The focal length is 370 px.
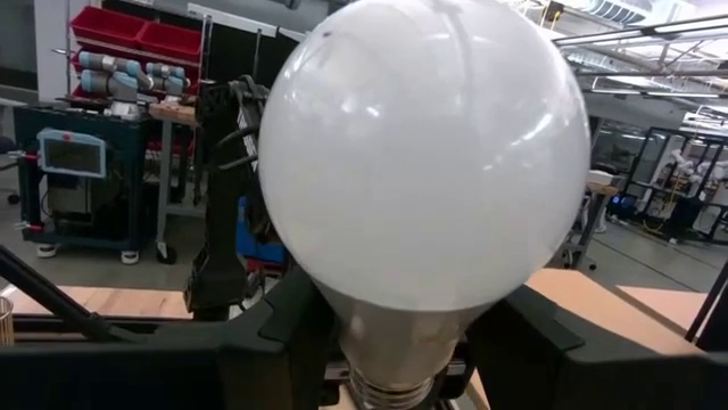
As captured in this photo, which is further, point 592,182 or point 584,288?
point 592,182

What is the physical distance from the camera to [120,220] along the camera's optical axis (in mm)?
2233

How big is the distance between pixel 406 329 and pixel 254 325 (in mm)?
28

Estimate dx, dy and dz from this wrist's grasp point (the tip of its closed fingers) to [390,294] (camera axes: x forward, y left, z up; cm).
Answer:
(-4.7, 0.6, 0.4)

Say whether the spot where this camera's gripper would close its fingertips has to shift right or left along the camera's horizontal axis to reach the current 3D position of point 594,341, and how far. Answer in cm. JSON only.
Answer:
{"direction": "right", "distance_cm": 2.7}

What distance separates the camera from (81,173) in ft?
6.50

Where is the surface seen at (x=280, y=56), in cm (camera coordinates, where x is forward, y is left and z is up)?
(369.0, 86.2, 151.4)

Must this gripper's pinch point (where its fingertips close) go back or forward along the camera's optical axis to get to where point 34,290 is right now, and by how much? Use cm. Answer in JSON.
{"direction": "forward", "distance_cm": 38.2}

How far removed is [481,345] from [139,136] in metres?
2.40

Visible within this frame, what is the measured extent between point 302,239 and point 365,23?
0.04m

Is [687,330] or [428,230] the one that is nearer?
[428,230]

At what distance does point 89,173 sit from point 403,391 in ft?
7.99

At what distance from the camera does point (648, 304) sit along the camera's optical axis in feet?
4.06

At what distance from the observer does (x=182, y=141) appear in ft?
8.15

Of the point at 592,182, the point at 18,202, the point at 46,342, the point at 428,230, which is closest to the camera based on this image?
the point at 428,230

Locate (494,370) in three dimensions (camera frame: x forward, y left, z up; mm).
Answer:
(81, -28, -36)

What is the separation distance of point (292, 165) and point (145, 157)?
2482mm

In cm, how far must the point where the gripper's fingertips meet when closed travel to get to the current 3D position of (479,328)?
2.9

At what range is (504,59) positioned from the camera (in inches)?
2.25

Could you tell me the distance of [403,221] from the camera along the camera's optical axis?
5.8cm

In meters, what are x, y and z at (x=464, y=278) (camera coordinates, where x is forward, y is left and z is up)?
(0.061, -0.016, -0.012)

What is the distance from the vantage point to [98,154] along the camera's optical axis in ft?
6.45

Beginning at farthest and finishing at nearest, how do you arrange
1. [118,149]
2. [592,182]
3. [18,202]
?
[592,182] > [18,202] > [118,149]

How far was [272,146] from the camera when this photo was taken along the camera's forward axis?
0.06 meters

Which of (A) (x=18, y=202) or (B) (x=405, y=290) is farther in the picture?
(A) (x=18, y=202)

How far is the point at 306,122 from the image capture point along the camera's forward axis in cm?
6.1

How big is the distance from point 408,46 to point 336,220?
0.03 metres
